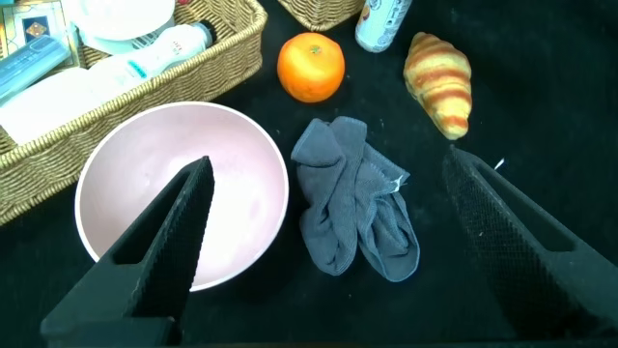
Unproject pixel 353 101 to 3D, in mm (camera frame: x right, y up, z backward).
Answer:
(60, 84, -365)

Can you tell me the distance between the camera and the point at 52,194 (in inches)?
10.79

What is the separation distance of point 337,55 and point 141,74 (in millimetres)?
194

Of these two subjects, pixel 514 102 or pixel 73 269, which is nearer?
pixel 73 269

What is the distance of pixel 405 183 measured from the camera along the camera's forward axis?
1.088 ft

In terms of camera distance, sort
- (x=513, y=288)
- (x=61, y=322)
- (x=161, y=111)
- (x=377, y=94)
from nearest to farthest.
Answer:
1. (x=61, y=322)
2. (x=513, y=288)
3. (x=161, y=111)
4. (x=377, y=94)

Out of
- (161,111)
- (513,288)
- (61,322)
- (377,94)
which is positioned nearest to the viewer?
(61,322)

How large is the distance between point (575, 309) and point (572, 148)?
434 millimetres

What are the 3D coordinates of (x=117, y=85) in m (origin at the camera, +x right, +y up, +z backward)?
(-0.165, 0.077, -0.275)

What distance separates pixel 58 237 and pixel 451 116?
40.3cm

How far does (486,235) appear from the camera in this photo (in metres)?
0.09

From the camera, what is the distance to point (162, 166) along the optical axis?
0.921ft

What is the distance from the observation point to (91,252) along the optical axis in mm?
203

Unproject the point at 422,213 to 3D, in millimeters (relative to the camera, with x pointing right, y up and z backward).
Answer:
(123, -41, -321)

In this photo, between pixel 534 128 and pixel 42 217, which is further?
pixel 534 128

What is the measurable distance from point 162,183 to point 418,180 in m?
0.26

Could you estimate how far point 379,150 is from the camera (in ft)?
1.13

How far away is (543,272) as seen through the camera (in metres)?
0.07

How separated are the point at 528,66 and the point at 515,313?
481mm

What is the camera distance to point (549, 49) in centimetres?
46.0

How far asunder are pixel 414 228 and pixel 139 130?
0.873 feet

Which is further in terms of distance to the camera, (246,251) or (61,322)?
(246,251)

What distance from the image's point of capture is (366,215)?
25.3cm
